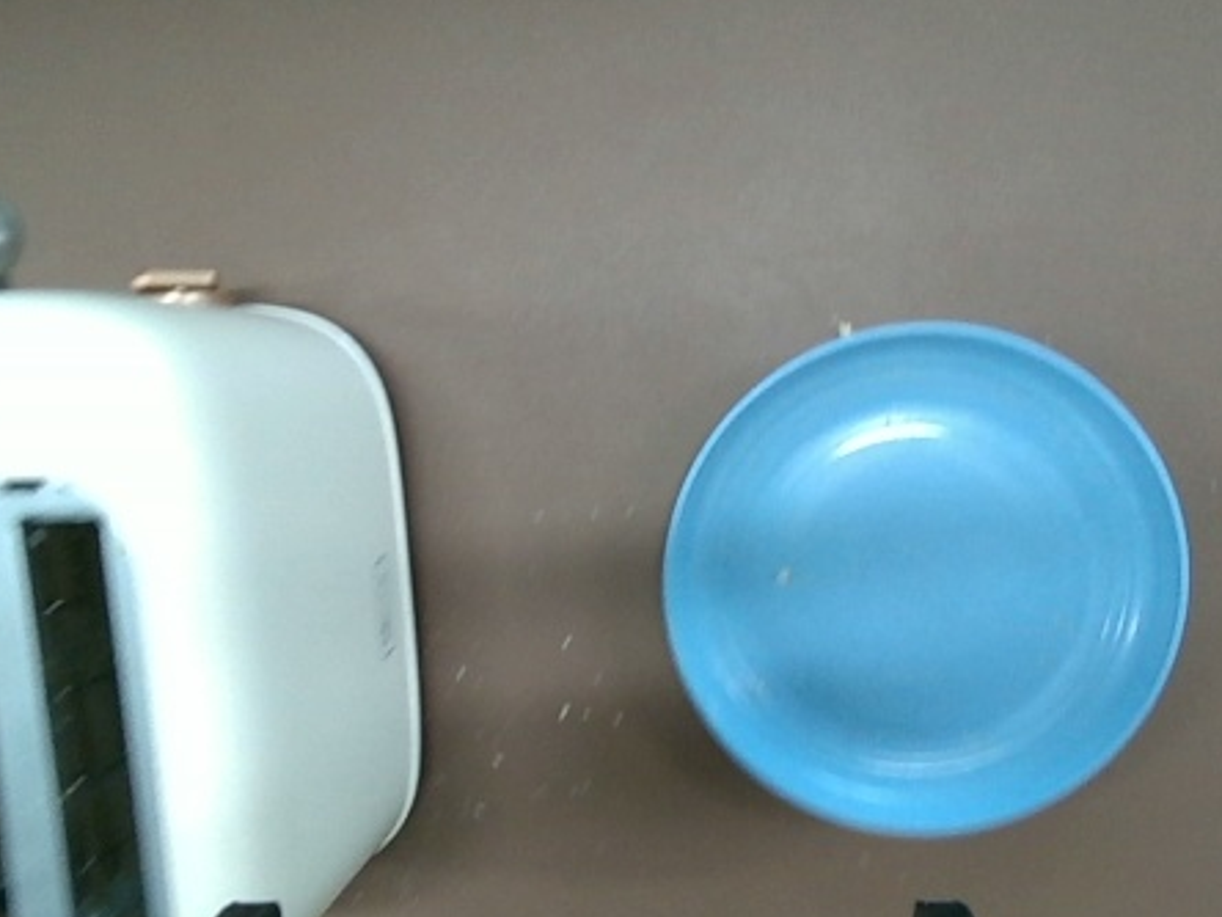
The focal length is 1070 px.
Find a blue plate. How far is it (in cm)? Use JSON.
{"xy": [926, 579], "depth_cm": 42.4}
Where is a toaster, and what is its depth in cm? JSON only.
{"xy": [94, 543], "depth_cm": 31.2}
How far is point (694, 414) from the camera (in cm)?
42.9
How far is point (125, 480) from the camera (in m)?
0.283
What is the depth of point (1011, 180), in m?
0.410
